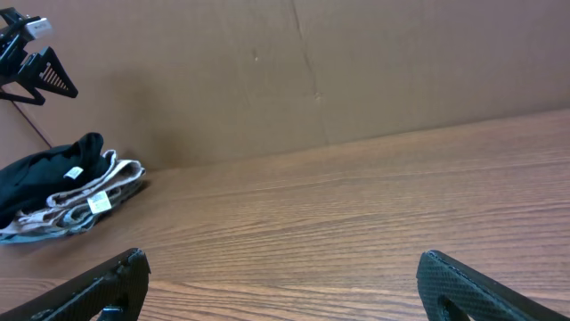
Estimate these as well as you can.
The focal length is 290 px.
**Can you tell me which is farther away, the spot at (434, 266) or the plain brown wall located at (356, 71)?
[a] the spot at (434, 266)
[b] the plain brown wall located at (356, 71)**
b

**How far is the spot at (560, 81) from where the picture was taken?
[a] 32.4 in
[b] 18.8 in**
b

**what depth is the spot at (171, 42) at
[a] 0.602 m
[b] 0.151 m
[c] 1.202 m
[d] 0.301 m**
a

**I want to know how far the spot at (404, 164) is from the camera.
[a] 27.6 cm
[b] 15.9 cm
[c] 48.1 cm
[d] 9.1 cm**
c

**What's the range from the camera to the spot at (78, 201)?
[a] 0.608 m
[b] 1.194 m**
a

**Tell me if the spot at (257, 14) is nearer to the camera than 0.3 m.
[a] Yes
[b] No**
b

